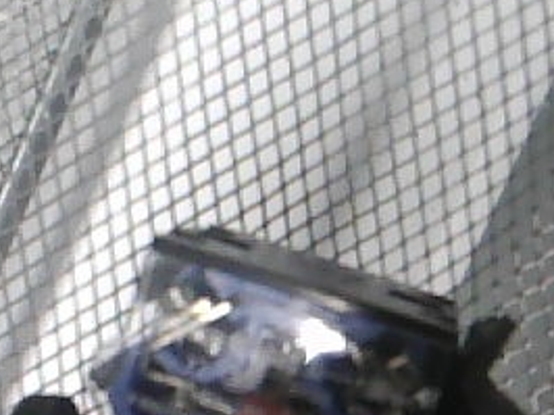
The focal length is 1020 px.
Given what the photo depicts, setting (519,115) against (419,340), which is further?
(519,115)

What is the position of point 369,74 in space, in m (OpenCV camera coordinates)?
(0.022, -0.032, 0.245)

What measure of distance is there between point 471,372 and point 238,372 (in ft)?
0.086

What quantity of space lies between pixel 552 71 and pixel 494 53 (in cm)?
1.4

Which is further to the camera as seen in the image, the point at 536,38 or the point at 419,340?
the point at 536,38

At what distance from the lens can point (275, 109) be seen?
24.7 centimetres

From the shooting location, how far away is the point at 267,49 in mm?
247

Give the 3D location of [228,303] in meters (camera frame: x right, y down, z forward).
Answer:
(-0.005, 0.010, 0.108)

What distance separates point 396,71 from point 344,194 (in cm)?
3.2

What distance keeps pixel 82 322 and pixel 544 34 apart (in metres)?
0.132

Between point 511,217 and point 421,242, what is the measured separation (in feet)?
0.072

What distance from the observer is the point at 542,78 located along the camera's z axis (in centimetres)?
24.3

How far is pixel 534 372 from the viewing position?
24.5 cm

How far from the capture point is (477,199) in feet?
0.803

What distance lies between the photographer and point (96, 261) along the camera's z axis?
25.3cm

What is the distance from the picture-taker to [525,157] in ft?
0.800

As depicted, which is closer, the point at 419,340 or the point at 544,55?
the point at 419,340

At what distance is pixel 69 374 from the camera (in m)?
0.255

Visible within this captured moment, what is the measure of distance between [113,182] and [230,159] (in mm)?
30

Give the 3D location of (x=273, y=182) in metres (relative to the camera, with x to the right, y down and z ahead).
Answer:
(-0.001, -0.006, 0.248)

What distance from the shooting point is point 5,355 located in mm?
256
